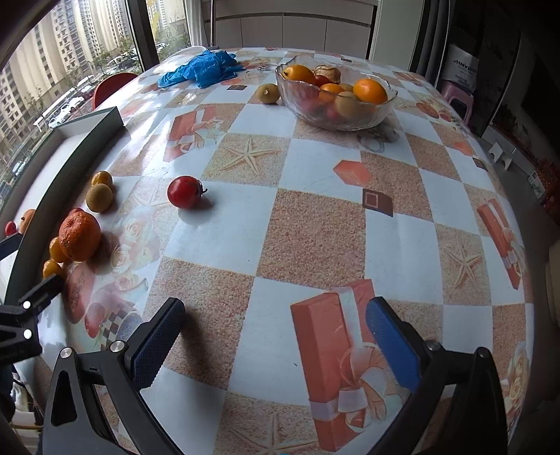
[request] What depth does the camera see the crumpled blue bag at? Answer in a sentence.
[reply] It's about 240mm away.
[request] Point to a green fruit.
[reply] <268, 93>
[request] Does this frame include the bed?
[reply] no
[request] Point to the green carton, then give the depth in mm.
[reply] I don't see a green carton.
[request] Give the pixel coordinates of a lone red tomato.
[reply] <184, 191>
